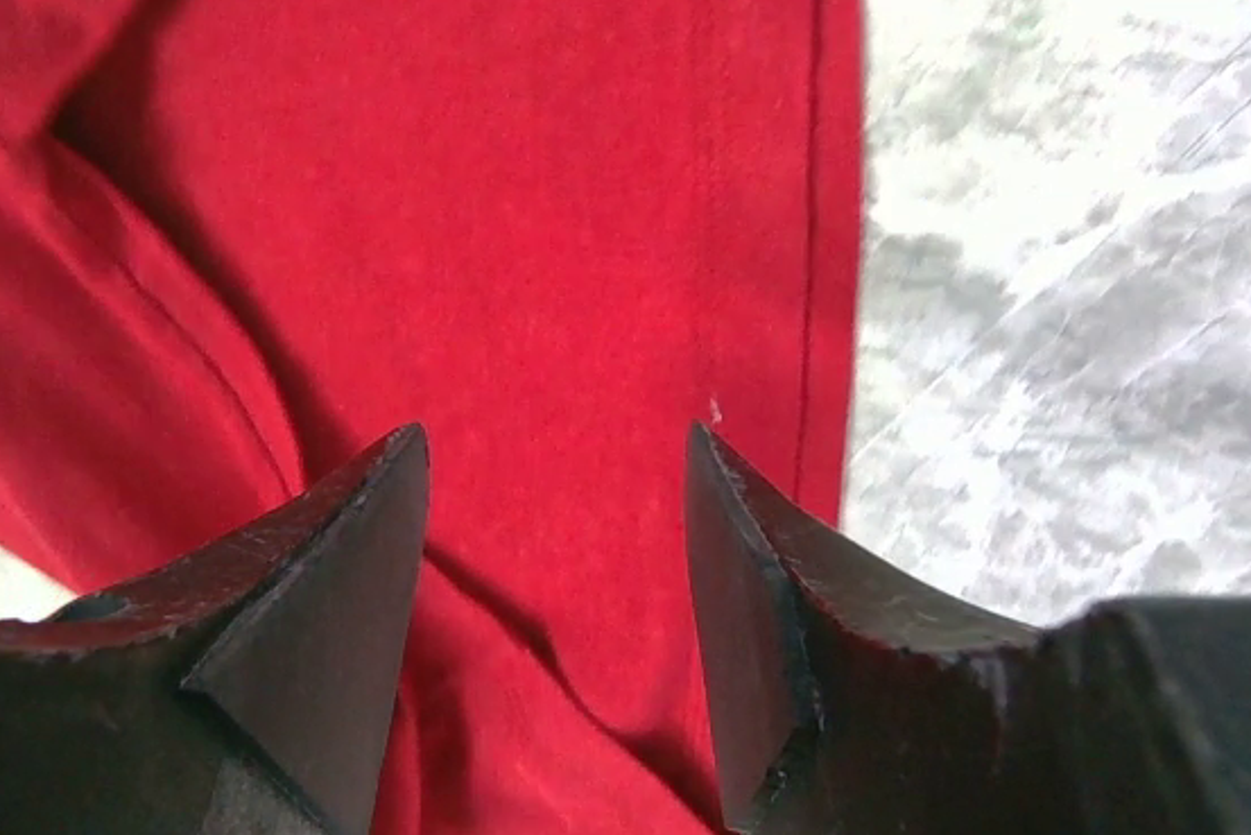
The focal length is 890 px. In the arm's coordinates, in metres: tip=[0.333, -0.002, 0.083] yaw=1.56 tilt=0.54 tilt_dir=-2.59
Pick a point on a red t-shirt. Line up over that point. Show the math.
Red t-shirt: pixel (281, 132)
Where the gripper would land: (655, 298)
Gap right in the image: about -0.096 m
Gap up in the image: about 0.035 m
Image right, in the arm's axes = (cos(yaw), sin(yaw)) = (cos(1.56), sin(1.56)) = (0.011, 1.000)
Image up, in the arm's axes = (-sin(yaw), cos(yaw)) = (-1.000, 0.011)
Move = gap right * image right + gap up * image up = -0.096 * (0.011, 1.000) + 0.035 * (-1.000, 0.011) = (-0.036, -0.096) m
Goal = tip + move = (0.333, -0.002) + (-0.036, -0.096) = (0.297, -0.098) m
Distance to move = sqrt((-0.036)^2 + (-0.096)^2) = 0.103 m
Lined up to begin with (within 0.02 m)? 0.103 >= 0.02, so no
